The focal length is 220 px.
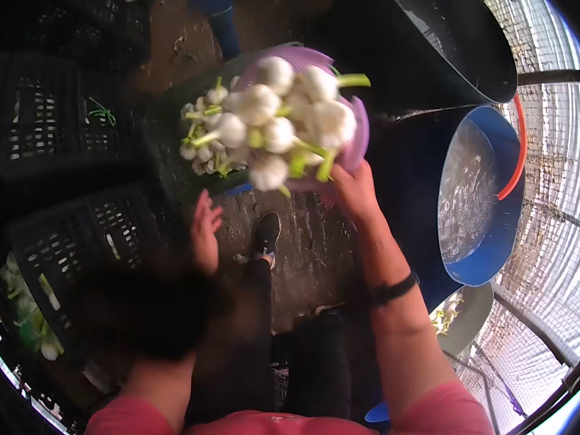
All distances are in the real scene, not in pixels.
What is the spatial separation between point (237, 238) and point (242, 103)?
0.652 m

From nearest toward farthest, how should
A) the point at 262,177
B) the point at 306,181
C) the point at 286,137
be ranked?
the point at 286,137
the point at 262,177
the point at 306,181

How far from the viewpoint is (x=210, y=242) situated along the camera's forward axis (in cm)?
37.8

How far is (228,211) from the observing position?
0.831m

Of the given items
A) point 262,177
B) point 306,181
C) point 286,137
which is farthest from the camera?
point 306,181

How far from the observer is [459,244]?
0.666 m

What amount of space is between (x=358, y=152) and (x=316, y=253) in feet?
2.180

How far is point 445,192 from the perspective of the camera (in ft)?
2.016

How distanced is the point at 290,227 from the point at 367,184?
0.577m

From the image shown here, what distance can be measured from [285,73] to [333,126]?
10.1 centimetres

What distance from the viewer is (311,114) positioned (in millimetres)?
267

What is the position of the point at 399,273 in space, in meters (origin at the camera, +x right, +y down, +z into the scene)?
(0.159, 0.080, 0.290)

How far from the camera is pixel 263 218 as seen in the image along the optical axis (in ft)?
2.784

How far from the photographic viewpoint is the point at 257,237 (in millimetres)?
862

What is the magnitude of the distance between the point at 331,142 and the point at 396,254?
0.603ft

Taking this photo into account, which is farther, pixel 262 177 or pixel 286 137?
pixel 262 177

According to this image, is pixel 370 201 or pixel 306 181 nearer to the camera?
pixel 370 201

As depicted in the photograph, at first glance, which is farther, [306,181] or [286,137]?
[306,181]

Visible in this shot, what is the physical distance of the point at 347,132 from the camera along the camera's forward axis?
0.264 meters

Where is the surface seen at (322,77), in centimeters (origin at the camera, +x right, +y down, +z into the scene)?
(4.2, -18.3, 24.8)

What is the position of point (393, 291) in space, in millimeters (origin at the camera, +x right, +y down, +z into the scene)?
(150, 105, 284)

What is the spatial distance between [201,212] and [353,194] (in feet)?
0.878

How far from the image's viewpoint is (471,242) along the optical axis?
66.8cm
